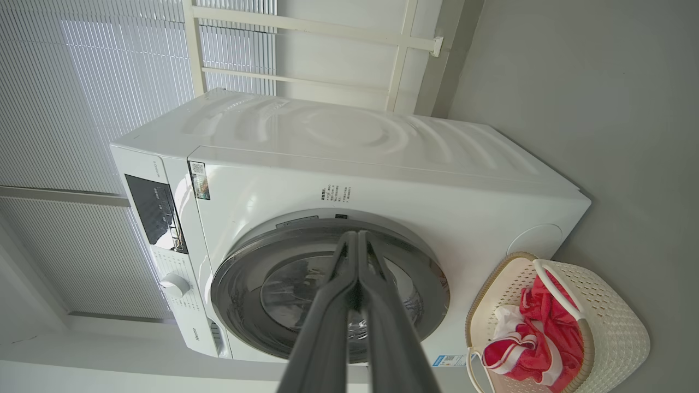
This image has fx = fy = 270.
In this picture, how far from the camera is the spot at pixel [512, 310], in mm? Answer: about 530 millimeters
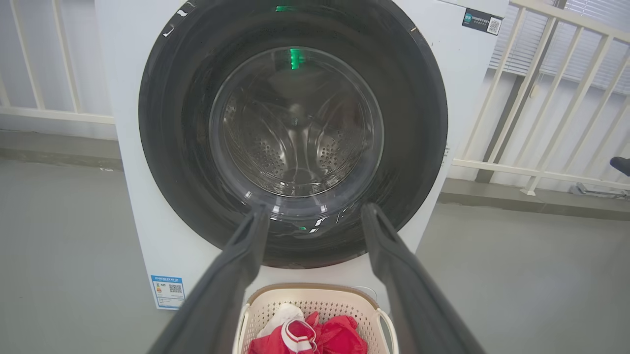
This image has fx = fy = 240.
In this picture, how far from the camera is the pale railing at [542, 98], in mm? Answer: about 1250 millimeters
